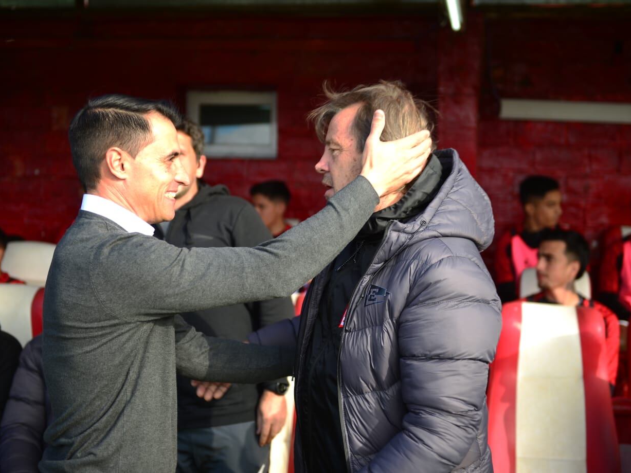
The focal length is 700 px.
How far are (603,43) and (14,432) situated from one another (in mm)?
4930

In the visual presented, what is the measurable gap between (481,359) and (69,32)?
4980mm

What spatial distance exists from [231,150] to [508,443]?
11.9 feet

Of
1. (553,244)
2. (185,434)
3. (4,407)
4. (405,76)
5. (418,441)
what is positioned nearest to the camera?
(418,441)

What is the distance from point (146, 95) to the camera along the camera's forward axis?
5.74 metres

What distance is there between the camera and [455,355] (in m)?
1.44

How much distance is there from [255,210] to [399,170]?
1.15 meters

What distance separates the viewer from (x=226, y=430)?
2.40 meters

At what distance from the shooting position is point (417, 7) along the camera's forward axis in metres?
4.48

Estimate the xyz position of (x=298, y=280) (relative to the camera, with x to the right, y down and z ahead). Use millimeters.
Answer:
(-37, 95, 1526)

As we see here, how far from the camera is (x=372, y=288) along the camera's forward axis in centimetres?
158

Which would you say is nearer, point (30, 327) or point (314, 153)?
point (30, 327)

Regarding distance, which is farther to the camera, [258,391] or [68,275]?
[258,391]

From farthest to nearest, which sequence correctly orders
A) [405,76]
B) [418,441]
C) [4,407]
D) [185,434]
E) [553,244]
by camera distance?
[405,76], [553,244], [4,407], [185,434], [418,441]

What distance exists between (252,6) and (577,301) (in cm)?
268

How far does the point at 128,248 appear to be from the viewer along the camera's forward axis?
59.1 inches

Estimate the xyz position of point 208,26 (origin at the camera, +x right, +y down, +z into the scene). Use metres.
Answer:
(-0.84, -1.63, 5.47)

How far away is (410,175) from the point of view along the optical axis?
5.29ft

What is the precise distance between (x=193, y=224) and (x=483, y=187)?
3.58 meters

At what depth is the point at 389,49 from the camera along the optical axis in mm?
5340

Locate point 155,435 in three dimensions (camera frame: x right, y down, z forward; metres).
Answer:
(-0.37, 0.46, 1.61)

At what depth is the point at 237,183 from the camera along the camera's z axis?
19.0 feet

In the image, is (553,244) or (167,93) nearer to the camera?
(553,244)
